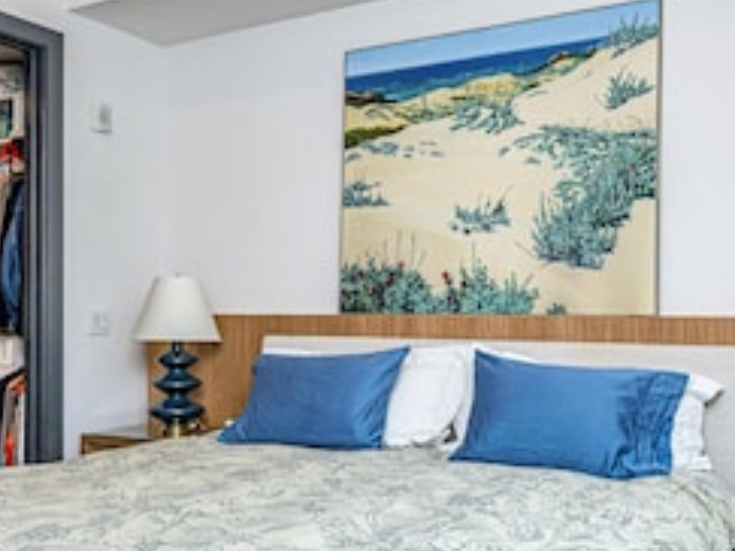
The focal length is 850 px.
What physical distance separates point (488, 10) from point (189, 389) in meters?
2.00

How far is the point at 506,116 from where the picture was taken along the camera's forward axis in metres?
3.26

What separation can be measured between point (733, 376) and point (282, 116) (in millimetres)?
2227

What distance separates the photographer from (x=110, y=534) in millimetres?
1682

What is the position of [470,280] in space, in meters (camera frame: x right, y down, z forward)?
(0.41, 0.02, 3.31)

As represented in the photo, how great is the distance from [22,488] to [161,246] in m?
2.23

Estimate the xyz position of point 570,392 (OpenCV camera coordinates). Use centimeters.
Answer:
(61, 35, 250)

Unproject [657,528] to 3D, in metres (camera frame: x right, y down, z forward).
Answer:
(0.64, 0.56, 1.83)

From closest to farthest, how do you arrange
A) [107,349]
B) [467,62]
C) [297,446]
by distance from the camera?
[297,446]
[467,62]
[107,349]

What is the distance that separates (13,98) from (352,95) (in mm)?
1795

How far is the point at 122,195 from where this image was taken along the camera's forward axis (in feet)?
13.2

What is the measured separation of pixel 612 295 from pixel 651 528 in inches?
51.5

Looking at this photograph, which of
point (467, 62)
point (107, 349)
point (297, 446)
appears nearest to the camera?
point (297, 446)

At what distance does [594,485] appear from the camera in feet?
7.17

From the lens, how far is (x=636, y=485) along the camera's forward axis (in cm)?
221

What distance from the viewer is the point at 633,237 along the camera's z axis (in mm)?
2981

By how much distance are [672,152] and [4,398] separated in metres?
3.14

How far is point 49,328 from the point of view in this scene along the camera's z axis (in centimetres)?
366

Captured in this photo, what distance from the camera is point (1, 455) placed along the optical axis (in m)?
3.99

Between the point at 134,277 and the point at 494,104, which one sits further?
the point at 134,277

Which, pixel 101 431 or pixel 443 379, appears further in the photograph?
pixel 101 431

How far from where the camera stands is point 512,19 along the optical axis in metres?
3.30

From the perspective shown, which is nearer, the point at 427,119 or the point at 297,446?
the point at 297,446
